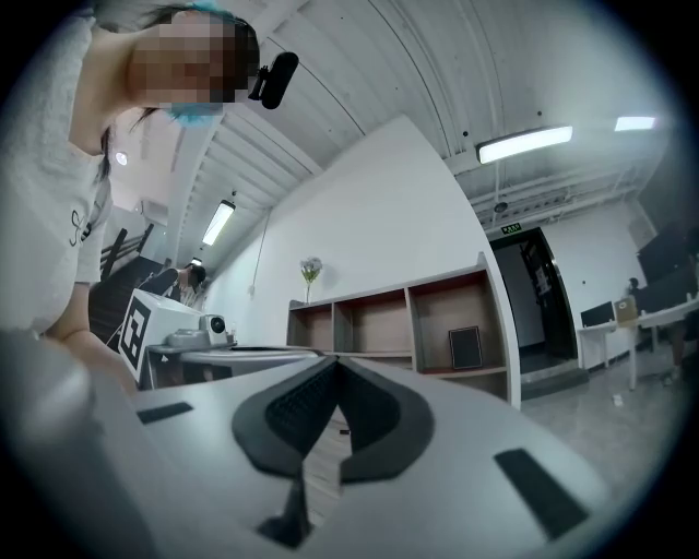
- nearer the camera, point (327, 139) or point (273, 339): point (273, 339)
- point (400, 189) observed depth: 84.5 centimetres
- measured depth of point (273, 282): 138.6 centimetres
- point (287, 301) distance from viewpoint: 115.9 centimetres
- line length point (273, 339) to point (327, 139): 190.2 centimetres
